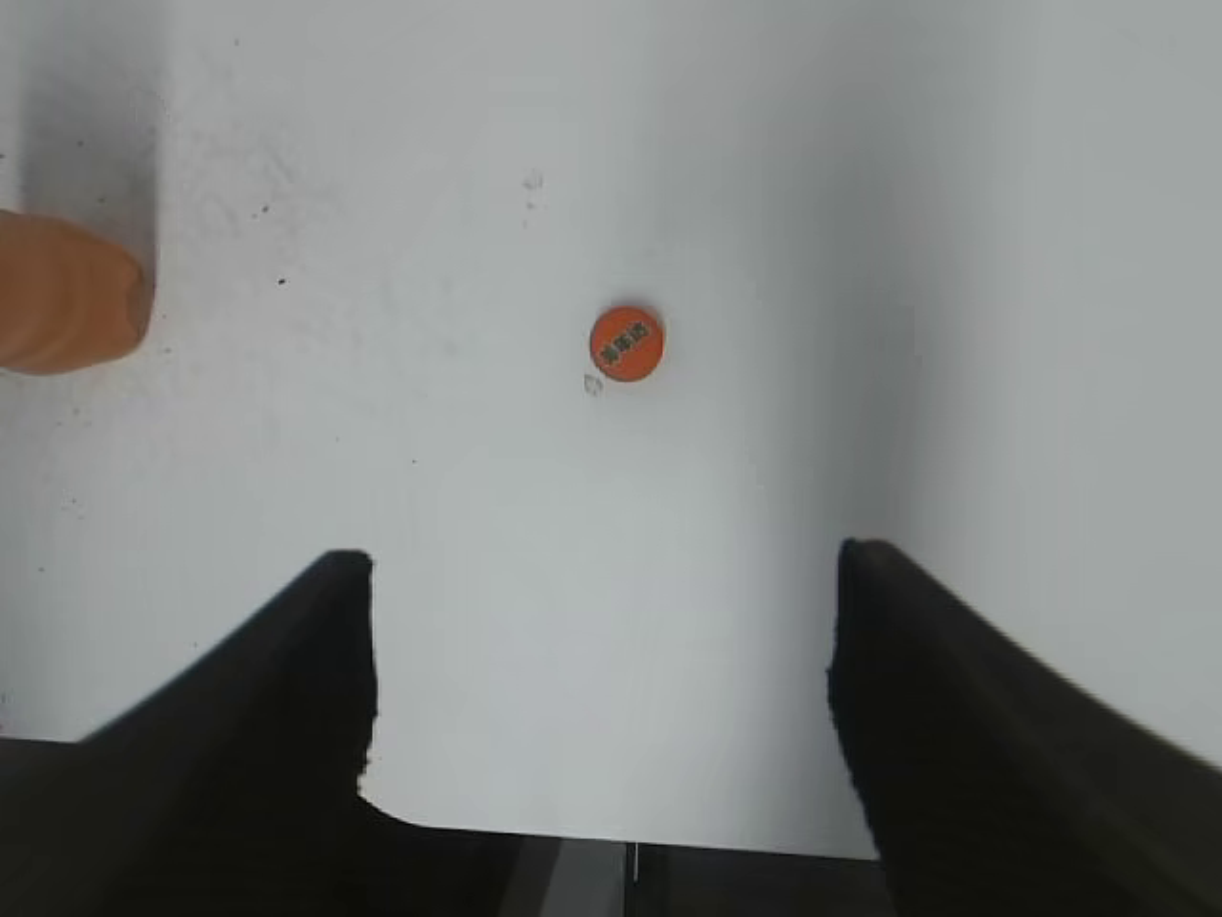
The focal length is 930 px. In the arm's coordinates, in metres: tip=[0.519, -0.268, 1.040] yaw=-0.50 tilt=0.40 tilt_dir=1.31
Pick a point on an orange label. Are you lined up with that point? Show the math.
Orange label: at (625, 339)
Going straight down, the gripper lands at: (657, 465)
Error right in the image ≈ -0.012 m
Error up in the image ≈ 0.051 m
Image right, in the arm's axes = (cos(yaw), sin(yaw)) = (cos(-0.50), sin(-0.50)) = (0.878, -0.479)
Image up, in the arm's axes = (-sin(yaw), cos(yaw)) = (0.479, 0.878)
Move = error right × image right + error up × image up = -0.012 × (0.878, -0.479) + 0.051 × (0.479, 0.878) = (0.014, 0.051) m
New position = tip + move = (0.519, -0.268) + (0.014, 0.051) = (0.533, -0.217) m
Length of the move = √(0.014² + 0.051²) = 0.053 m
Lined up (within 0.02 m)? 0.053 ≥ 0.02, so no
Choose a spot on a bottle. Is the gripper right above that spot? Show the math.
Bottle: at (73, 291)
Going straight down, the gripper lands at: (657, 465)
Error right in the image ≈ -0.208 m
Error up in the image ≈ 0.066 m
Image right, in the arm's axes = (cos(yaw), sin(yaw)) = (cos(-0.50), sin(-0.50)) = (0.878, -0.479)
Image up, in the arm's axes = (-sin(yaw), cos(yaw)) = (0.479, 0.878)
Move = error right × image right + error up × image up = -0.208 × (0.878, -0.479) + 0.066 × (0.479, 0.878) = (-0.151, 0.158) m
New position = tip + move = (0.519, -0.268) + (-0.151, 0.158) = (0.368, -0.110) m
Length of the move = √((-0.151)² + 0.158²) = 0.219 m
Lined up (within 0.02 m)? 0.219 ≥ 0.02, so no
